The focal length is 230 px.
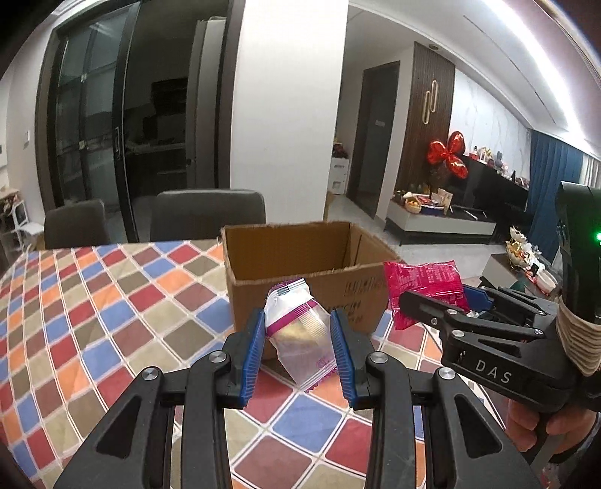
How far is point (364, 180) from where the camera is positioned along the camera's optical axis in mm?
3068

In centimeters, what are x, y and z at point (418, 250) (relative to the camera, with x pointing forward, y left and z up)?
(221.0, -127.0, 5.8)

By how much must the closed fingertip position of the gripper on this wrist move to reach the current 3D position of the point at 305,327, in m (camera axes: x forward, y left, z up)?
(-0.010, -0.005, -0.004)

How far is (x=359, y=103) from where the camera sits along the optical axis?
2.726 meters

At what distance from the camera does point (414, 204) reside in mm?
2013

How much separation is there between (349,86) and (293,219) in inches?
117.52

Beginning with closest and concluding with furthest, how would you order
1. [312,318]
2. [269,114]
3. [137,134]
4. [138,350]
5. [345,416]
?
[312,318]
[345,416]
[138,350]
[269,114]
[137,134]

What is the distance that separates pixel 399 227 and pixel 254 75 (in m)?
1.942

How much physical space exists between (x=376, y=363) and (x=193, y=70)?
165.3 centimetres

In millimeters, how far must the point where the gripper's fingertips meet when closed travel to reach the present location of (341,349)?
46

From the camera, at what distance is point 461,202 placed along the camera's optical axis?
2.433 meters

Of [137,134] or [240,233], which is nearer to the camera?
[240,233]

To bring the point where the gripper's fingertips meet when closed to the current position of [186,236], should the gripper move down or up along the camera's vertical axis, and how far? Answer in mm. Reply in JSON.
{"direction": "up", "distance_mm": 92}

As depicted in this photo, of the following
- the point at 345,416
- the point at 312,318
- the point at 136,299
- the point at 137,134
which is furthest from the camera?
the point at 137,134

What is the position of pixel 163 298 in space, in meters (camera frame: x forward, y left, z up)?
(0.391, 0.262, -0.082)

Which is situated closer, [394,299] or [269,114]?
[394,299]

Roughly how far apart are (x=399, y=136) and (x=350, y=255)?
2316 mm

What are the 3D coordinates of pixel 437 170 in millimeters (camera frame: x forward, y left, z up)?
(2137, -1572, 956)

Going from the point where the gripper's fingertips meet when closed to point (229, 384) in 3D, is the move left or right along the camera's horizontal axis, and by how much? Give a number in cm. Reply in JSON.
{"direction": "left", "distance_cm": 2.3}

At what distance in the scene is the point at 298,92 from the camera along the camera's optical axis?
1.029 meters

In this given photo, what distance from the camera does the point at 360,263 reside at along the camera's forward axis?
15.71 inches

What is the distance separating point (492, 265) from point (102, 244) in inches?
96.24

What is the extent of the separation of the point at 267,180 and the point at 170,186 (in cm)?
225.8

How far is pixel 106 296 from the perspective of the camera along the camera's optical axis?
36.0 cm

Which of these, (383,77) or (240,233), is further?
(383,77)

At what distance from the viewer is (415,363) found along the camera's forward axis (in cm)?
31.7

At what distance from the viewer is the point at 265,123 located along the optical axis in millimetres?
1092
